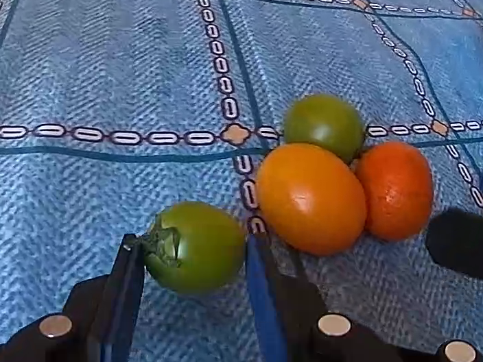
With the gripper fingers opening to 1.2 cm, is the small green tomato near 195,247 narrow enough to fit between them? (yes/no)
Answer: No.
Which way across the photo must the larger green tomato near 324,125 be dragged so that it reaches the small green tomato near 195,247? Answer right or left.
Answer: Left.
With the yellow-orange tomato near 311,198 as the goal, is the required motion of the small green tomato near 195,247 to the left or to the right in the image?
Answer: Right.
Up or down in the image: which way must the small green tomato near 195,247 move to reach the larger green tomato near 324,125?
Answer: Up.
